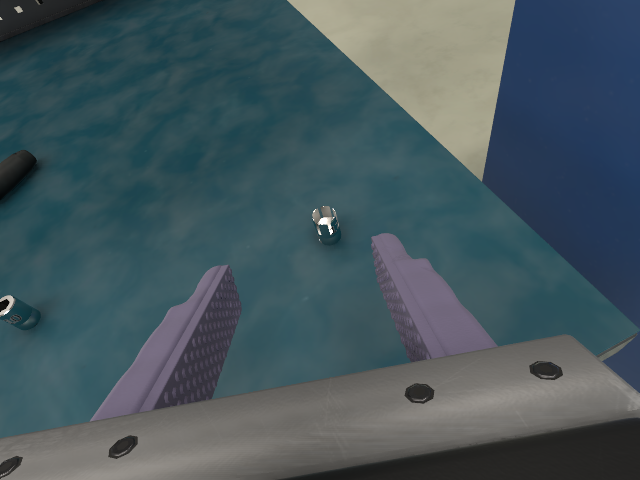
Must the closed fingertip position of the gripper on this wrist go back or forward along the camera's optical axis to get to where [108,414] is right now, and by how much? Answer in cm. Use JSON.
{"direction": "back", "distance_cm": 9.2}

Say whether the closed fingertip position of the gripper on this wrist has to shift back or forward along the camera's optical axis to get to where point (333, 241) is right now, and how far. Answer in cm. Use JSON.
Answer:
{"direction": "forward", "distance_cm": 12.4}

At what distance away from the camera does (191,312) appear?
138 millimetres

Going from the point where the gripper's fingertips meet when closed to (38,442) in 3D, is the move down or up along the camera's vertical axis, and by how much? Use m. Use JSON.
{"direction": "down", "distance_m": 0.021}

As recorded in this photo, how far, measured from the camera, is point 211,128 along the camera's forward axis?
43.6cm

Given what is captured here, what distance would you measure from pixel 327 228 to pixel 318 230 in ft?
0.044

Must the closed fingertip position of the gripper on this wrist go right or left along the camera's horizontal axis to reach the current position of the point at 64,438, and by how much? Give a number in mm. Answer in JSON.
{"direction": "left", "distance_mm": 39}

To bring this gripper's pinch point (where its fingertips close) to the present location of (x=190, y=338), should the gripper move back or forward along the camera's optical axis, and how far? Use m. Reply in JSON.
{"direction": "back", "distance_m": 0.062}

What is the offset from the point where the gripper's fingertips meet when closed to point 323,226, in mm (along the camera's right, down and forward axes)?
(10, -26, 107)

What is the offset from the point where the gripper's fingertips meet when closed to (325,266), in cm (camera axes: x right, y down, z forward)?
(1.1, 0.4, 11.8)

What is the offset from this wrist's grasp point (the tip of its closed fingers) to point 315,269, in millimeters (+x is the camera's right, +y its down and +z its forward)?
(4, 7, 118)

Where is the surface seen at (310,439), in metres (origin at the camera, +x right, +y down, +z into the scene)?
(-0.001, 0.030, 0.060)

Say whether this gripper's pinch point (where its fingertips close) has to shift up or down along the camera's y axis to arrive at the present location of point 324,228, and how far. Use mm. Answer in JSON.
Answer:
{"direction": "up", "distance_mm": 24}

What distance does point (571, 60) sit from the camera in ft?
1.556

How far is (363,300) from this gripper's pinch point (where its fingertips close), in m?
0.106

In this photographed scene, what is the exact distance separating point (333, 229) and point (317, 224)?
0.057ft

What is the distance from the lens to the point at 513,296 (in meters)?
0.260

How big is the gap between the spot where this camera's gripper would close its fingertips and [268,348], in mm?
110

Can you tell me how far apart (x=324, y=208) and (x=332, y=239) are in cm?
2.5

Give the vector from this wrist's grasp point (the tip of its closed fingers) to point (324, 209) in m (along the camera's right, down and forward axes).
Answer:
(0.010, -0.039, 0.119)
